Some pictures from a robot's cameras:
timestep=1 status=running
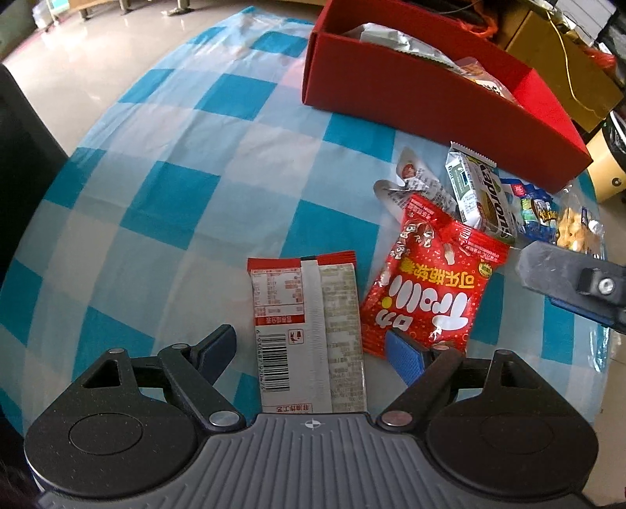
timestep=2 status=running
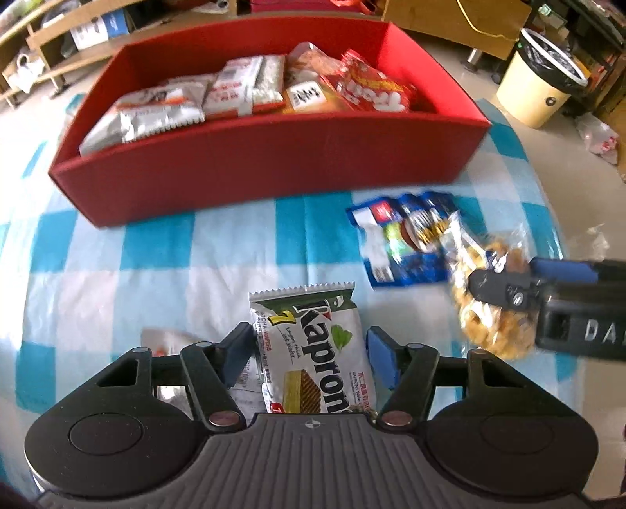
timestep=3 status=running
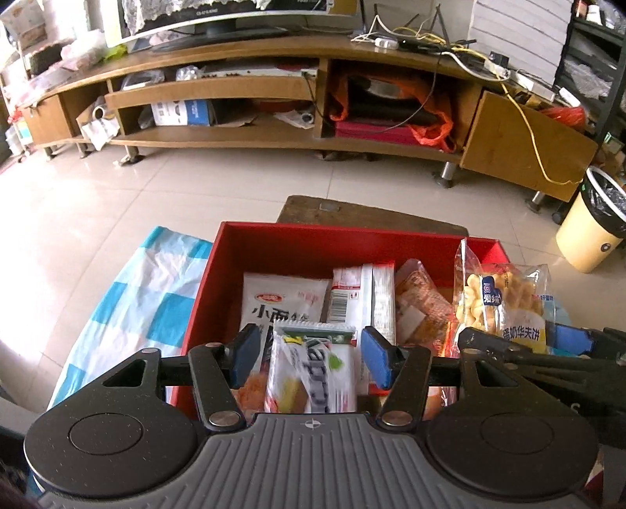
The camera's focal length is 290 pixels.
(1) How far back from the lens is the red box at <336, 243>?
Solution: approximately 27.0 cm
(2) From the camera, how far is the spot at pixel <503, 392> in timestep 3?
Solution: approximately 6.2 cm
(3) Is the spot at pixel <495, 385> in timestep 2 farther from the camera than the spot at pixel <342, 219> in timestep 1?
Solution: no
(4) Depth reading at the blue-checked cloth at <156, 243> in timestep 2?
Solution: approximately 17.7 cm
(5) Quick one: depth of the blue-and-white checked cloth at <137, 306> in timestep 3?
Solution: approximately 26.7 cm
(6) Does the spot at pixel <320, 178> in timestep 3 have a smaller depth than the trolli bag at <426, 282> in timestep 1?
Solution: no
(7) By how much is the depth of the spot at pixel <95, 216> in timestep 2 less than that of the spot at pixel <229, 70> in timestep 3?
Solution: 45.7 cm
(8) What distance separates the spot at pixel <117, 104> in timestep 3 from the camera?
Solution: approximately 68.5 cm
